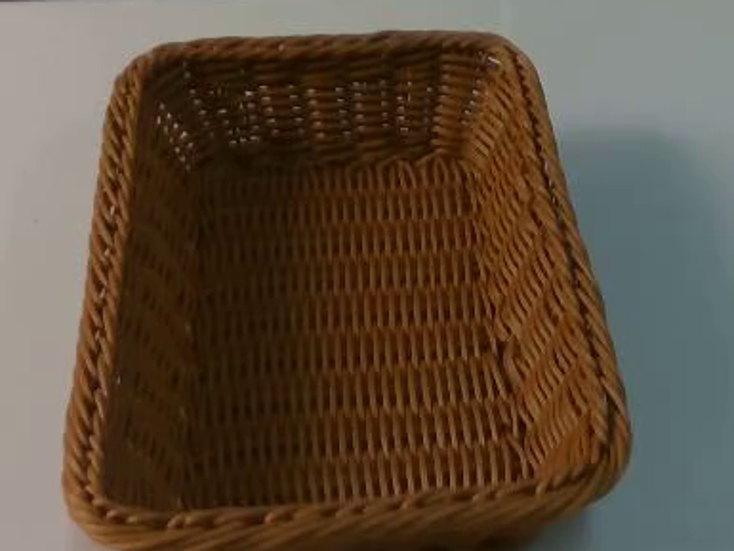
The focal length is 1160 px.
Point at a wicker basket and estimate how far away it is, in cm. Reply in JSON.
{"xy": [346, 307], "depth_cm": 53.3}
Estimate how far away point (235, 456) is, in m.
0.477
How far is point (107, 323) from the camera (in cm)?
43.5
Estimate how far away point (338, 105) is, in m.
0.573
